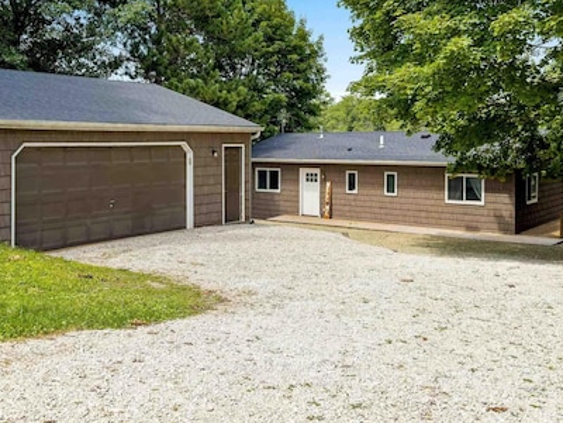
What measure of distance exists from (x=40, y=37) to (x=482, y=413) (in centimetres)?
2679

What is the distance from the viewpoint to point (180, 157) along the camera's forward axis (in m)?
15.4

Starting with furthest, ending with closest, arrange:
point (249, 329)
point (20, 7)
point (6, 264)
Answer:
1. point (20, 7)
2. point (6, 264)
3. point (249, 329)

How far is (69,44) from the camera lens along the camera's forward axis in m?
26.8

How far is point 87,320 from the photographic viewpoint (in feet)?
21.2

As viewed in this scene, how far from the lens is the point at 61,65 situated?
2716 cm

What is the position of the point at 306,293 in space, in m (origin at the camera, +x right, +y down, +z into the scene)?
(0.32, 1.12, 8.54)

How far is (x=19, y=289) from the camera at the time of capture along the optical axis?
293 inches

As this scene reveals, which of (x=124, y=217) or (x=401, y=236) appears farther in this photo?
(x=401, y=236)

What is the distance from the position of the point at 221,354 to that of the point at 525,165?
41.7 ft

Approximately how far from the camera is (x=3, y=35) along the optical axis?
25.2 metres

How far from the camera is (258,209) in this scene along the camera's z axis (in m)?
22.6

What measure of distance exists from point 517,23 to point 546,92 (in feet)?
7.41

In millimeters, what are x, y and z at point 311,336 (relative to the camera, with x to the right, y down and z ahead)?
(291, 1253, 6319)

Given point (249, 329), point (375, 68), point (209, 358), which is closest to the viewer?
point (209, 358)

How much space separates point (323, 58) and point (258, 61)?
413 centimetres

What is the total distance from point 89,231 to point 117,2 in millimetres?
18215

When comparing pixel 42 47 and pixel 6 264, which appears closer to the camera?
pixel 6 264

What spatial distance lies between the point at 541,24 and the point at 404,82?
260 cm

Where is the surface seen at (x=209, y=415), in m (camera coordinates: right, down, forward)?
(-0.50, 1.39, 4.23)

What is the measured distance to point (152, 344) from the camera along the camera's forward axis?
5.74 meters

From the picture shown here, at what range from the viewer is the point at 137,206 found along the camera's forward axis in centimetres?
1421

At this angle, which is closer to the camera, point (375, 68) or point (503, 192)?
point (375, 68)
